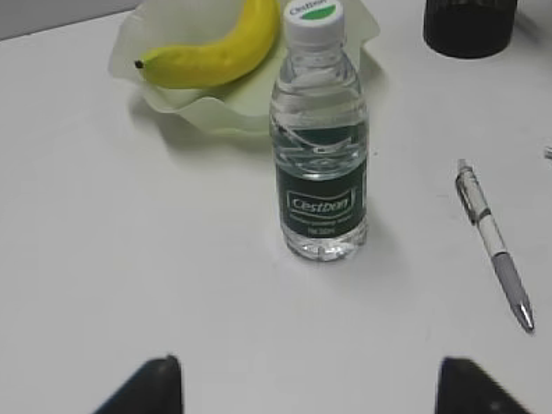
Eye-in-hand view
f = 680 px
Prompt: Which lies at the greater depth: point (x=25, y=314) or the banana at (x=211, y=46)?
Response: the banana at (x=211, y=46)

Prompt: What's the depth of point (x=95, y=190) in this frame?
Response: roughly 52.5 centimetres

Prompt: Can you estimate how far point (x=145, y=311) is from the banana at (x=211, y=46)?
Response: roughly 23.4 centimetres

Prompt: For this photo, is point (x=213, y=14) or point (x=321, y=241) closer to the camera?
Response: point (x=321, y=241)

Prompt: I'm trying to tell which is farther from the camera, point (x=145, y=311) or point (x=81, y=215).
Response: point (x=81, y=215)

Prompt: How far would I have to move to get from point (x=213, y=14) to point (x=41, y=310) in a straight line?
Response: roughly 31.6 centimetres

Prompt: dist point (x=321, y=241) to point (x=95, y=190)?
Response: roughly 19.0 centimetres

